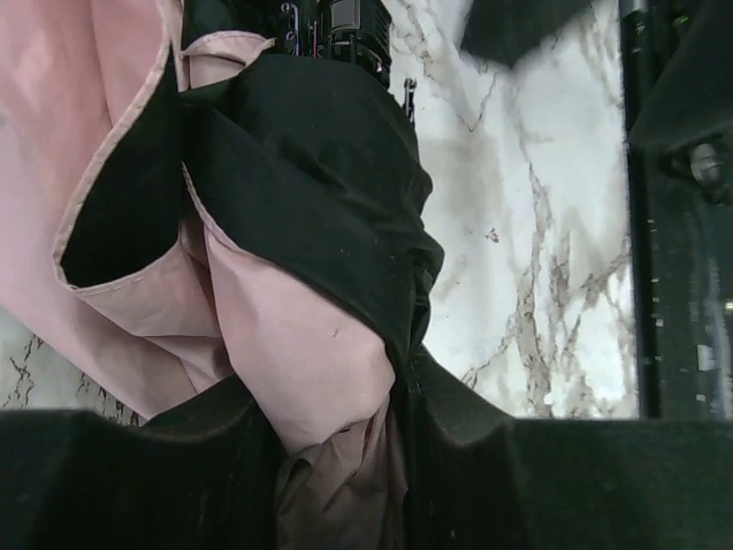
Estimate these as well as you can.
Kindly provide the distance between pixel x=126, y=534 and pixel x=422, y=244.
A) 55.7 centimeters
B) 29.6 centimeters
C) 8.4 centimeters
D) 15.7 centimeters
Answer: C
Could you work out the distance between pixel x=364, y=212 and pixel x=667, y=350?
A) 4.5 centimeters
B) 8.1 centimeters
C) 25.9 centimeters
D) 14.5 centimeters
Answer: C
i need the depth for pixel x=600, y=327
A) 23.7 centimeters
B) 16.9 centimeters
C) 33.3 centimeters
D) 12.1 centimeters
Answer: A
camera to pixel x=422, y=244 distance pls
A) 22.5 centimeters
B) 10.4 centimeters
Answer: B
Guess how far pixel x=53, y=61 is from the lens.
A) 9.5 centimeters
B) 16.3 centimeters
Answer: A
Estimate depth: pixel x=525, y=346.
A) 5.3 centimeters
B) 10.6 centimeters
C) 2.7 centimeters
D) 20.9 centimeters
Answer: D
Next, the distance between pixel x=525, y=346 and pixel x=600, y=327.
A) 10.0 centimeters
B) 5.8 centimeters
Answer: B
